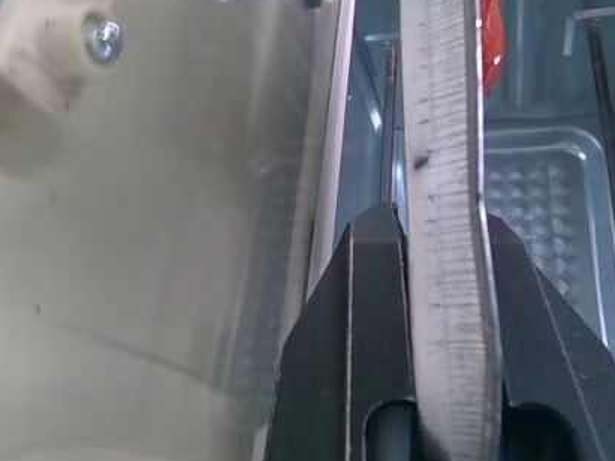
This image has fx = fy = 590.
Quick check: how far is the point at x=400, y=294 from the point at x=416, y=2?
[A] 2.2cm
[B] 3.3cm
[B] 3.3cm
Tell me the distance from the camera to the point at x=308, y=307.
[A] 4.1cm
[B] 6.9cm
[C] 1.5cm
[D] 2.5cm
[B] 6.9cm
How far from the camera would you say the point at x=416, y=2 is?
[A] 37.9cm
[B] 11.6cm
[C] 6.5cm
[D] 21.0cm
[C] 6.5cm
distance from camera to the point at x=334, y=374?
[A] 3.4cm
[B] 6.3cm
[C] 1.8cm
[B] 6.3cm
